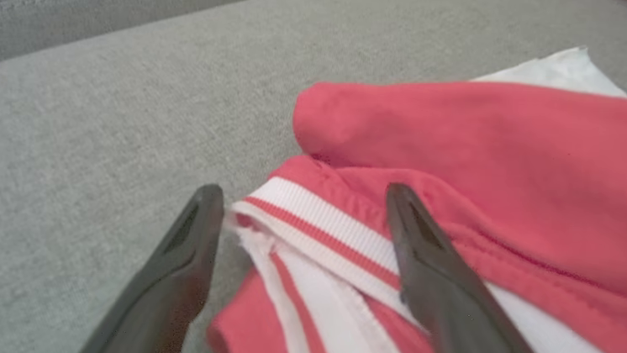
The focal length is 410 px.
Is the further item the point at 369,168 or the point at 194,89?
the point at 194,89

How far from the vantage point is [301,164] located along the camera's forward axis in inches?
4.67

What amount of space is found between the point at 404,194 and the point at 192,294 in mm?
53

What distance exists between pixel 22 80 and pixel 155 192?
0.287ft

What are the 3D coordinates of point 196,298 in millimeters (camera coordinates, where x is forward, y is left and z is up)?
(81, 23, -24)

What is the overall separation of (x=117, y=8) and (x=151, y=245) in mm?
256

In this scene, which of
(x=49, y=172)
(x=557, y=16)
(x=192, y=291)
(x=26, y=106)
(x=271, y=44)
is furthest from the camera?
(x=557, y=16)

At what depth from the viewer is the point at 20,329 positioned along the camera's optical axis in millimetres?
93

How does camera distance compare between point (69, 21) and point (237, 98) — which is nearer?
point (237, 98)

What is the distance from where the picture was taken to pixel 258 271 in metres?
0.10

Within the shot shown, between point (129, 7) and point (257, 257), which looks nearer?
point (257, 257)

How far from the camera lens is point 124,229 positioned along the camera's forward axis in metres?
0.11

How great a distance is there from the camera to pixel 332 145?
0.12 m

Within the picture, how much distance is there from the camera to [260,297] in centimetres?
9.4

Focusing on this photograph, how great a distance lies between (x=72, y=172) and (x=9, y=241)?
2.7cm

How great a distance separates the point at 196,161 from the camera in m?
0.13

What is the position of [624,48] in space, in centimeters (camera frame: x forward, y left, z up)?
(21.7, -16.7, 6.9)

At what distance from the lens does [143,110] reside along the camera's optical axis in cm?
14.8

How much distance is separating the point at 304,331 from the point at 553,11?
0.806ft

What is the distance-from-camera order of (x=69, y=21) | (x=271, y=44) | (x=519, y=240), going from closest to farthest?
(x=519, y=240)
(x=271, y=44)
(x=69, y=21)

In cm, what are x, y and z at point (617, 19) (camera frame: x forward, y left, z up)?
(24.2, -18.2, 9.4)

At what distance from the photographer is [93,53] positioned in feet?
0.57

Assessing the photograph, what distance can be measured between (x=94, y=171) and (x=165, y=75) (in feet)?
0.18
